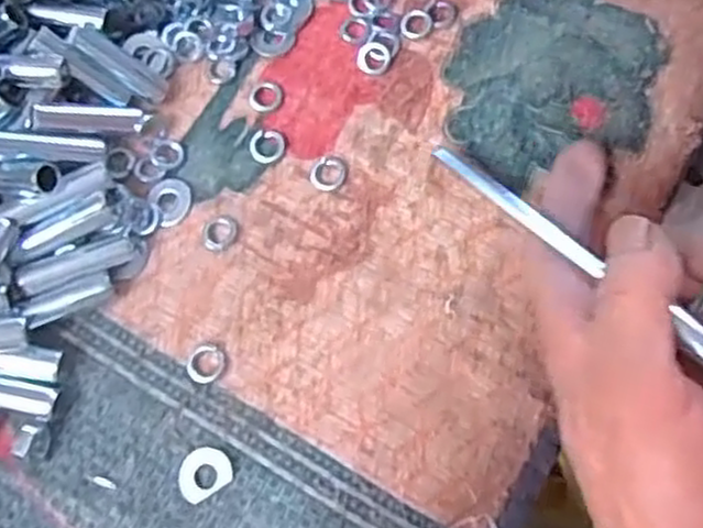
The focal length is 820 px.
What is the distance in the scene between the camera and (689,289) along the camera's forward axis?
0.270 meters

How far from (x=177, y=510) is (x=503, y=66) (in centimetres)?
20.2

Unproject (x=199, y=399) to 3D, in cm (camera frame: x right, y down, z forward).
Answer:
(-5.4, 4.7, 29.4)

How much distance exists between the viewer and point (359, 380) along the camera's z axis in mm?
291

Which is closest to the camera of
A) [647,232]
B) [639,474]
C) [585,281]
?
[639,474]

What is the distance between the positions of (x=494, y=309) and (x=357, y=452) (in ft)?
0.234

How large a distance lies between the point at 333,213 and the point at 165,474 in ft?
0.359

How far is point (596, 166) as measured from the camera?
0.293m

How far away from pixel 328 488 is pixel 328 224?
0.306 ft

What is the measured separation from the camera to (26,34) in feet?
1.010

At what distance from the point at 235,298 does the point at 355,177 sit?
0.065m

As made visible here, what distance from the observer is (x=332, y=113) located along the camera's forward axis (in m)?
0.323

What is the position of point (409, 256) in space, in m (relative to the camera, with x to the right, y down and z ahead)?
(0.021, -0.003, 0.303)

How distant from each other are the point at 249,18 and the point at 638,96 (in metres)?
0.161

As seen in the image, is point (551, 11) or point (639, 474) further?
point (551, 11)

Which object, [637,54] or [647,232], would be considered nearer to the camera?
[647,232]

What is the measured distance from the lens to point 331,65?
330 millimetres

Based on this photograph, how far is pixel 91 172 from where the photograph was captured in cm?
29.9

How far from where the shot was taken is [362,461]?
0.936ft

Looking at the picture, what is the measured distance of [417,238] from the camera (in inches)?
11.97

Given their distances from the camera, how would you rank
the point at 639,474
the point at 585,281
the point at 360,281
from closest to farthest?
the point at 639,474 < the point at 585,281 < the point at 360,281

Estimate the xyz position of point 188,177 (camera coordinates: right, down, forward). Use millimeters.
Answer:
(-64, -34, 318)
